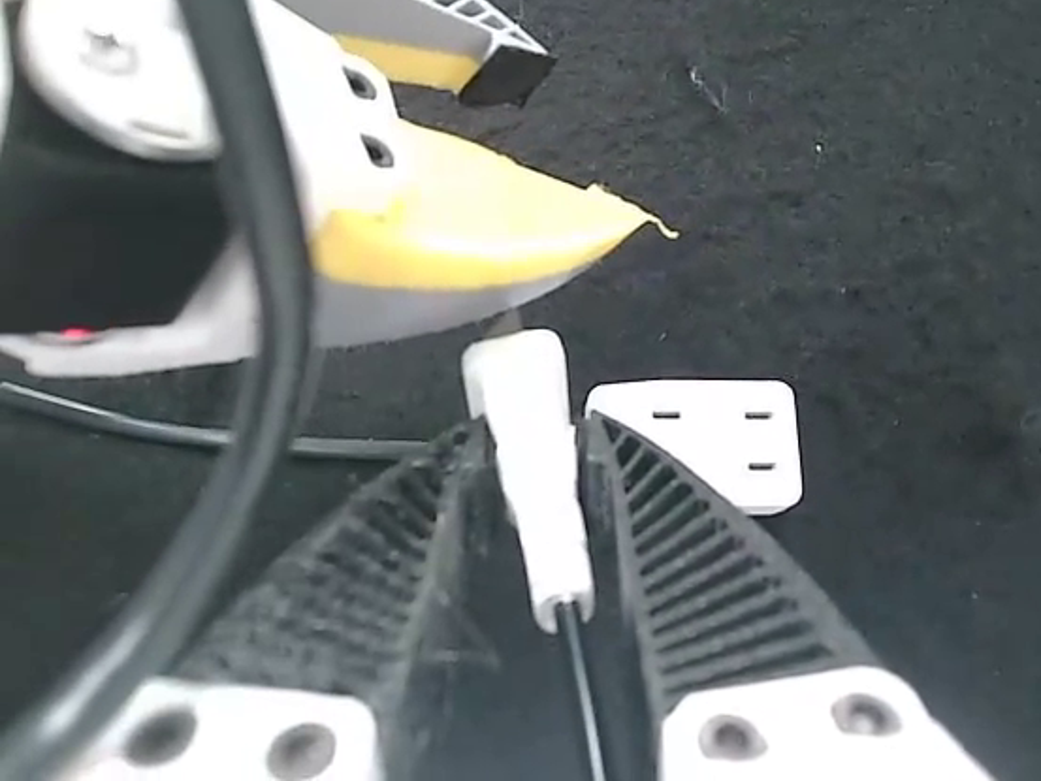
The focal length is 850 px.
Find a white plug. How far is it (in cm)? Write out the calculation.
Pixel: (516, 375)
Endpoints: (509, 335), (555, 610)
Size in the image = sqrt((555 - 509)**2 + (610 - 335)**2) = 279 px
Physical size ~ 3.8 cm
Depth = focal length * physical size / size in the image = 850 * 3.8 / 279 = 11.6 cm
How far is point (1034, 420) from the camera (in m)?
0.22
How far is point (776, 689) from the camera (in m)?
0.08
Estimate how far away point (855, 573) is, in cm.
20.8
